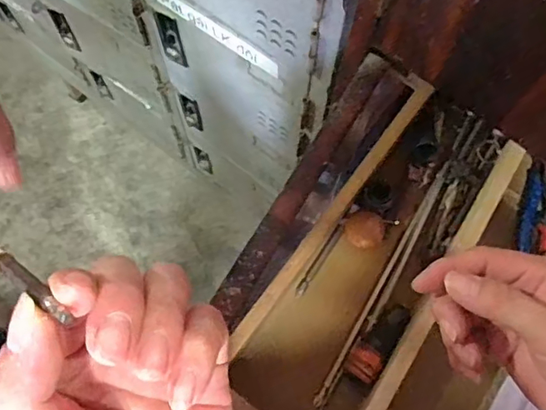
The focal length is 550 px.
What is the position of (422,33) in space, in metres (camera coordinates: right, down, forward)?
(0.116, -0.134, 0.427)

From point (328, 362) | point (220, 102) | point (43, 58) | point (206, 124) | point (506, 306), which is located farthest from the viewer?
point (43, 58)

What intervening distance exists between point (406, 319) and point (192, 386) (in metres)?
0.296

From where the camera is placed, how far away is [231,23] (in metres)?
0.626

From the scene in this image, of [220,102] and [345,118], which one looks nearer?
[345,118]

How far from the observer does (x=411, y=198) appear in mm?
498

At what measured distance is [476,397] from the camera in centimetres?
44.8

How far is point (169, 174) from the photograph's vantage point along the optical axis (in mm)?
1420

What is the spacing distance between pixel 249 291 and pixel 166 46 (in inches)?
19.21

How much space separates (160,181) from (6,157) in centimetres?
121.1

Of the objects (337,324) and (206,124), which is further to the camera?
(206,124)

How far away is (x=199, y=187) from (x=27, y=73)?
0.628m

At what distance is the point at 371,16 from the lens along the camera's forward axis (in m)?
0.455

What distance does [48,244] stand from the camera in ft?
4.606

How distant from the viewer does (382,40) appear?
0.464m

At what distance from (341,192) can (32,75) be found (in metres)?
1.368

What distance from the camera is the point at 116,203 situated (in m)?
1.418

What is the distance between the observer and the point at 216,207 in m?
1.399

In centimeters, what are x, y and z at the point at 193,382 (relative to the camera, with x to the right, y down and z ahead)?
(-2.8, 6.3, 19.3)

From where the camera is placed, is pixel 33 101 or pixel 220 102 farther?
pixel 33 101

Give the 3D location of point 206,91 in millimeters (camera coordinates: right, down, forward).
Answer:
(-103, -176, 844)

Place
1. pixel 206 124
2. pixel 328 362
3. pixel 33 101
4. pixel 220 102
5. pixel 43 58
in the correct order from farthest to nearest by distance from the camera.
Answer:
1. pixel 33 101
2. pixel 43 58
3. pixel 206 124
4. pixel 220 102
5. pixel 328 362

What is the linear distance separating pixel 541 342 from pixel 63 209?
1.317 m
